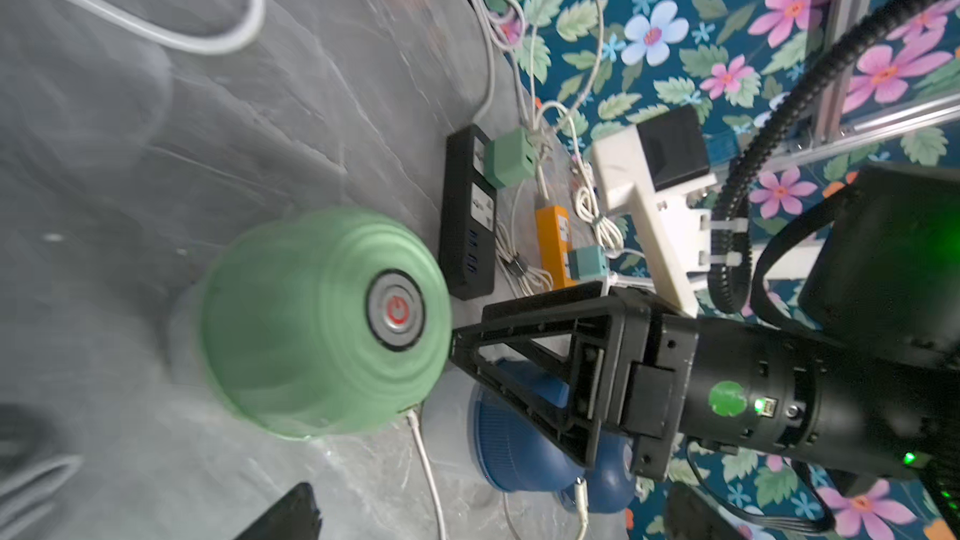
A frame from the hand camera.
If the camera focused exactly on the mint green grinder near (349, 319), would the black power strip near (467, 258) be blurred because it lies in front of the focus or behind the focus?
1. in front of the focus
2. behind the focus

2

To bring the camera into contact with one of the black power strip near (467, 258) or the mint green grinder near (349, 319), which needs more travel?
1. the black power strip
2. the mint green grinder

1

